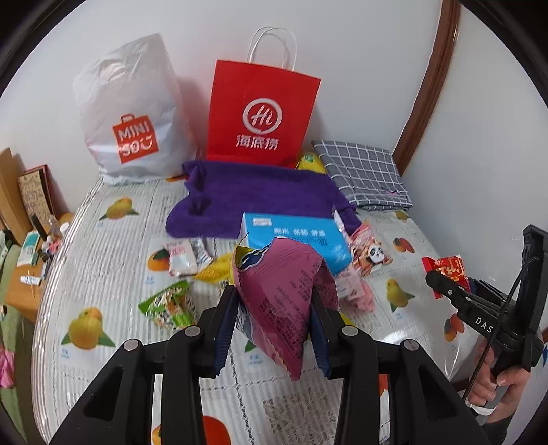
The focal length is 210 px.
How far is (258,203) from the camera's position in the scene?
420 mm

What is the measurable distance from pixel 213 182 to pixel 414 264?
494 mm

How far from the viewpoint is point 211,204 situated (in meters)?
0.389

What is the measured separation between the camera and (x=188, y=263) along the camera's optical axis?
0.889ft

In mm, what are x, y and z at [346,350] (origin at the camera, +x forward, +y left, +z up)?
(66, -28, -42)

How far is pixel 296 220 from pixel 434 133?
2.239 ft

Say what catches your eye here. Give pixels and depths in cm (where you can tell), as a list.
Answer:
- pink snack bag [280,291]
- fruit-print bed cover [103,260]: 24.8 cm

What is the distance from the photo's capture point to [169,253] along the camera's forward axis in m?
0.273

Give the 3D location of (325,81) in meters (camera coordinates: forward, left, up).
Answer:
(0.450, -0.154, 0.431)

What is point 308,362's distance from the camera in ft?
0.720

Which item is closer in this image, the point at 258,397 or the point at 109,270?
the point at 258,397

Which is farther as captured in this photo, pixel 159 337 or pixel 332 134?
pixel 332 134

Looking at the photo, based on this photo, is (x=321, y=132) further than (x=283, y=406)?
Yes

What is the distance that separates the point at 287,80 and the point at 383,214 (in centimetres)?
42.3

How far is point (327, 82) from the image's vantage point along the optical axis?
1.484 feet

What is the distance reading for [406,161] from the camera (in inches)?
25.89

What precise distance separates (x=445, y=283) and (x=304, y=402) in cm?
20.3

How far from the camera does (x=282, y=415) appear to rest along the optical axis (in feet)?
0.554
